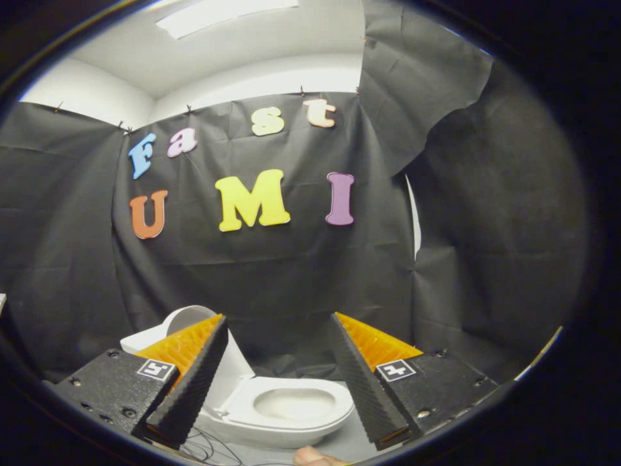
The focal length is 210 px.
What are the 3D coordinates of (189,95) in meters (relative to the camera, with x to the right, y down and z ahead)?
(-0.904, -1.282, 1.076)

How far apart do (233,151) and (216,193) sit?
0.984 feet

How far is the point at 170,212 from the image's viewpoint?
1.02 m

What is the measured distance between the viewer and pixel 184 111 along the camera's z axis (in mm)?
1061

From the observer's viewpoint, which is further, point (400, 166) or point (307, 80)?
point (307, 80)

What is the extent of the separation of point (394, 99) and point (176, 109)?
149.5 centimetres

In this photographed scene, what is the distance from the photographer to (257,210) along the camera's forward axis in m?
1.05

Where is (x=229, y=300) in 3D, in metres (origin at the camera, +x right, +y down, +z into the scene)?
(-0.436, 0.432, 1.036)

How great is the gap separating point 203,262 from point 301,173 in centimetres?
77.1

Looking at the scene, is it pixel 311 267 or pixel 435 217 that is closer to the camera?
pixel 435 217

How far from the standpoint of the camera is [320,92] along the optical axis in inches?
43.75

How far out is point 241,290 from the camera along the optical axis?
3.426 ft

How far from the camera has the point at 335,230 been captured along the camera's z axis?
1068mm

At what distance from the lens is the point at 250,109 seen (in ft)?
3.52

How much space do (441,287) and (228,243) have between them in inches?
41.64

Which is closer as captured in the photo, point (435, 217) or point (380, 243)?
point (435, 217)

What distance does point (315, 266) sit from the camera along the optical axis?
107.7 centimetres
